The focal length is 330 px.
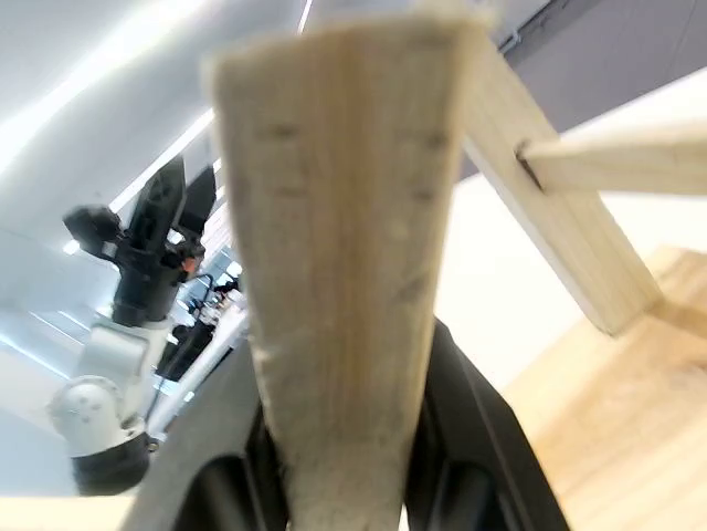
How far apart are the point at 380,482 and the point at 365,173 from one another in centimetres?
5.5

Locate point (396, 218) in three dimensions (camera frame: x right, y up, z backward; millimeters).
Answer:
(6, 9, -46)

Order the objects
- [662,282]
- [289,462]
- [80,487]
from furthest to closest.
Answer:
[80,487]
[662,282]
[289,462]

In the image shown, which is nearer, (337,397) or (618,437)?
(337,397)

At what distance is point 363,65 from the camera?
1.50 inches

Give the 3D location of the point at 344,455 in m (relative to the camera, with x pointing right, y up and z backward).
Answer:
(-0.001, -0.031, -0.060)

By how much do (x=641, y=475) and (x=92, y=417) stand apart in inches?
17.19

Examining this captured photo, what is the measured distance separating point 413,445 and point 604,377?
0.195m

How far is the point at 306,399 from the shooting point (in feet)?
0.187

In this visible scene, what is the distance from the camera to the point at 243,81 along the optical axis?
0.126 feet

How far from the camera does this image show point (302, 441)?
0.059 meters

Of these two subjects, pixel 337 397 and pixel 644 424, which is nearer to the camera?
pixel 337 397

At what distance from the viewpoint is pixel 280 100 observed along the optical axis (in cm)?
3.9

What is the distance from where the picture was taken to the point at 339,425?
58mm

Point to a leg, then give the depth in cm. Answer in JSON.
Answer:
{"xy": [333, 277], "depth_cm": 4.9}

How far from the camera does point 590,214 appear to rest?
19.1cm

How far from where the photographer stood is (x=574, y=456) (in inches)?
7.08
